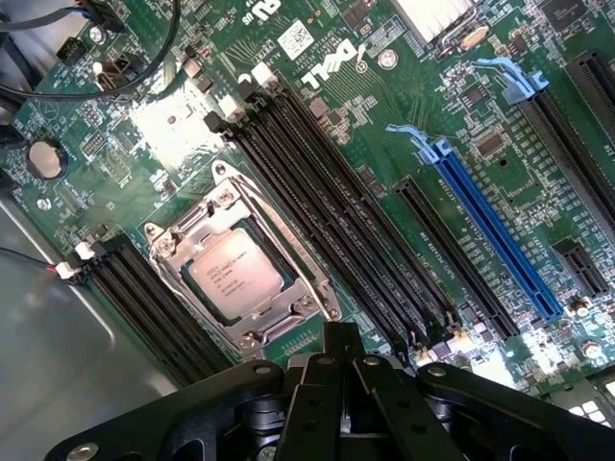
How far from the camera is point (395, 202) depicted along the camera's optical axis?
178mm

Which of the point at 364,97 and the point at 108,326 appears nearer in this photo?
the point at 364,97

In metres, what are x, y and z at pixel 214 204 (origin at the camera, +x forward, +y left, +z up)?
(0.193, 0.047, 0.016)

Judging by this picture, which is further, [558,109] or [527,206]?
[527,206]

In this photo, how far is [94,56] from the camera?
0.188m

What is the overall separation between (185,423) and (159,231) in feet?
0.471

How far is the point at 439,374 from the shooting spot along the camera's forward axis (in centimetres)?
10.1

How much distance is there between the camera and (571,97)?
0.495 ft

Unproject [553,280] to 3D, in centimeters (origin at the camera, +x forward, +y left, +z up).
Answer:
(17.3, -11.4, -2.1)

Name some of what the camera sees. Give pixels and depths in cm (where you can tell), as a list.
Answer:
- green motherboard (384, 126)
- cpu (235, 275): 19.8 cm

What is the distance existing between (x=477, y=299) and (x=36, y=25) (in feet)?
0.717

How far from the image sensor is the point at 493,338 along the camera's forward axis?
18.5 centimetres

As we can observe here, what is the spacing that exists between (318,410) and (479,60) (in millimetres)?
132

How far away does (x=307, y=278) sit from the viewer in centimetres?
19.4

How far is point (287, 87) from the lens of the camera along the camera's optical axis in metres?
0.170

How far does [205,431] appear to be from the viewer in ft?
0.285

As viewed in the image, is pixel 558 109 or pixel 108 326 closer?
pixel 558 109

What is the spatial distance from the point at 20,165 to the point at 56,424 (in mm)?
144
